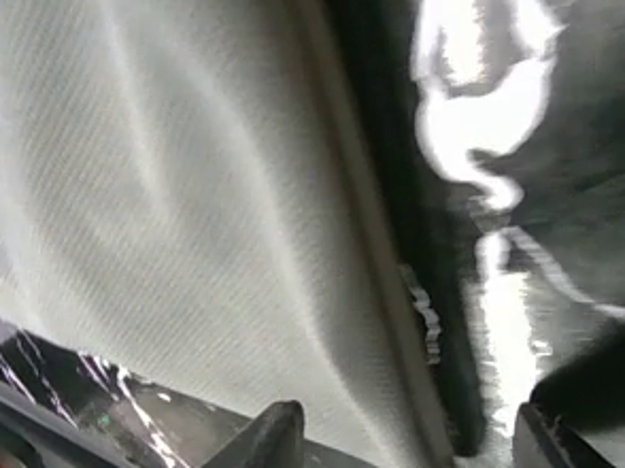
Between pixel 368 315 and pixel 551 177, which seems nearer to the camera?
pixel 551 177

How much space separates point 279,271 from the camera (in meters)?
0.154

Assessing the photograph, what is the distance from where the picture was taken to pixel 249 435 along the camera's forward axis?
128 mm

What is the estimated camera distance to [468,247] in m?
0.130

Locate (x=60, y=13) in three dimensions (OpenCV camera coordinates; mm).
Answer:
(-44, -38, 157)

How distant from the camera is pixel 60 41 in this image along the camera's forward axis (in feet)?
0.526

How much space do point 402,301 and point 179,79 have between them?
0.053 metres

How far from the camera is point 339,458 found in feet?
0.679

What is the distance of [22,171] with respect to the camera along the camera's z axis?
0.188m

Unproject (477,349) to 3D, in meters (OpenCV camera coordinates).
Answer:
(0.029, 0.020, 0.143)

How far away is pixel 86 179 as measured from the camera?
17.9 cm

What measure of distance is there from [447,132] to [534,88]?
1.8 cm

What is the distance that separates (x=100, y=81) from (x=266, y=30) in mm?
51

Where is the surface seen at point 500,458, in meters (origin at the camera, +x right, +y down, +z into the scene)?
(0.037, 0.044, 0.158)

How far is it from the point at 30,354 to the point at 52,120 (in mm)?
193

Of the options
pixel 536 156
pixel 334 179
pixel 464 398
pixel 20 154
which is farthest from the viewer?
pixel 20 154

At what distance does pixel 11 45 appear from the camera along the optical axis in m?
0.168

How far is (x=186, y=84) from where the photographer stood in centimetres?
13.2

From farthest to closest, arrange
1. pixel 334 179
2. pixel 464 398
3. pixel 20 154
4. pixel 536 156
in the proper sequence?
1. pixel 20 154
2. pixel 464 398
3. pixel 334 179
4. pixel 536 156

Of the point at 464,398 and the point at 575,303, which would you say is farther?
the point at 464,398

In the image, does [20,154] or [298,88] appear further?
[20,154]

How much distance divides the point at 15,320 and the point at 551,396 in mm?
177

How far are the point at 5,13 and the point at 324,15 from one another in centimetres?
7.1
